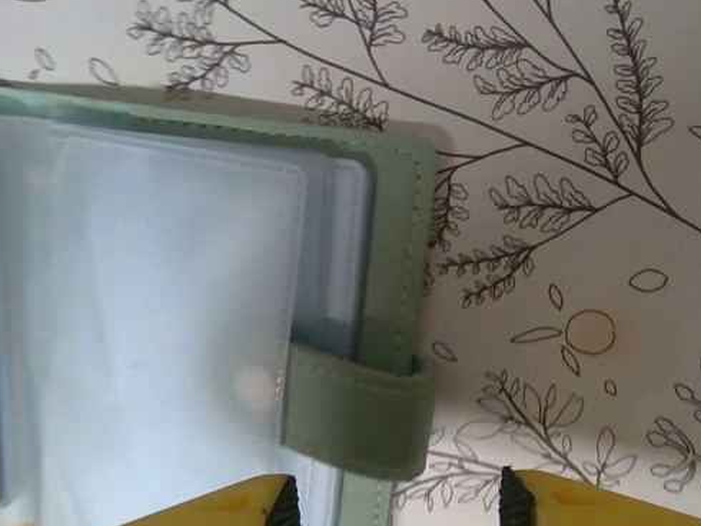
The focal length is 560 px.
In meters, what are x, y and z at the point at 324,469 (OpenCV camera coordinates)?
(-0.006, 0.045, 0.120)

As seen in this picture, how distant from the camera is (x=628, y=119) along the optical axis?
0.092 metres

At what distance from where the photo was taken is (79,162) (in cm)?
11.0

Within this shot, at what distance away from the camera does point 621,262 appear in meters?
0.097

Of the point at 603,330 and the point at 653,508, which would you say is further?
the point at 603,330

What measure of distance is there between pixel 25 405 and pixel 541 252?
0.114 meters

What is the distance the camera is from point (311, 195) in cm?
10.4

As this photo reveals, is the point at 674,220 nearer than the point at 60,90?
Yes

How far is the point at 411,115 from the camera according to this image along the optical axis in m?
0.102

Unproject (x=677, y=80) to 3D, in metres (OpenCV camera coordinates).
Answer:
(0.054, -0.030, 0.089)

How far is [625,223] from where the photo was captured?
96 mm

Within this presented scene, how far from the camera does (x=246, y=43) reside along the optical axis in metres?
0.107

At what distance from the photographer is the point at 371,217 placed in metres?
0.107

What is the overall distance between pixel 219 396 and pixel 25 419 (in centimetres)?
4.8

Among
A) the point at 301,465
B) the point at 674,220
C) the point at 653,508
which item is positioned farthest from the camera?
the point at 301,465

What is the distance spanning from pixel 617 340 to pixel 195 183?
0.084m

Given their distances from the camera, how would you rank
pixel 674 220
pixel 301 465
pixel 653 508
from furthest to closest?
1. pixel 301 465
2. pixel 674 220
3. pixel 653 508

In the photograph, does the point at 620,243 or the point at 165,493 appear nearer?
the point at 620,243

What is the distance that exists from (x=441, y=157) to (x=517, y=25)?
0.025m

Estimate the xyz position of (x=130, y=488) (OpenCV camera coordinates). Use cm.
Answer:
(-4.8, 4.9, 12.4)

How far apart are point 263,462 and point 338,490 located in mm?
19

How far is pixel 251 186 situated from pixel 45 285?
0.163 feet

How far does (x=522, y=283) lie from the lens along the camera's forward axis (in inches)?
4.03
